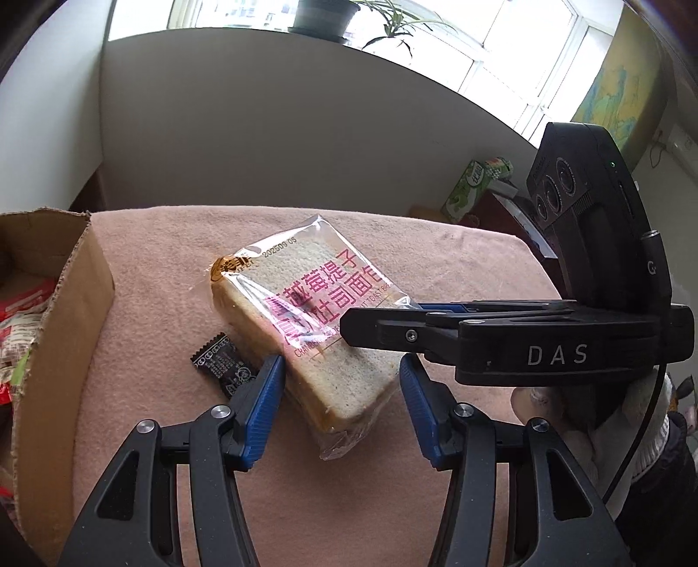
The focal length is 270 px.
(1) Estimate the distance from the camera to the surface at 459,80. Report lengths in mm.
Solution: I'd estimate 1164 millimeters.
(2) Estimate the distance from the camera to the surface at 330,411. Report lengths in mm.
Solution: I'd estimate 100 millimeters.
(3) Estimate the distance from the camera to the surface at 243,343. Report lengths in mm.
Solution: I'd estimate 156 millimeters.
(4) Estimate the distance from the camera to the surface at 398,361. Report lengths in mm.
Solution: I'd estimate 123 millimeters.
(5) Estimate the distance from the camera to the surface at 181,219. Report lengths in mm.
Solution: I'd estimate 201 millimeters.
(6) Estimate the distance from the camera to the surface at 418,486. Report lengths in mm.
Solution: I'd estimate 129 millimeters.
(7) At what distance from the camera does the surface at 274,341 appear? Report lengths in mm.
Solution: Somewhere near 110 millimeters.
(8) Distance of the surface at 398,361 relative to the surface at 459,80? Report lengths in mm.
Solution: About 1821 millimeters, straight-line.
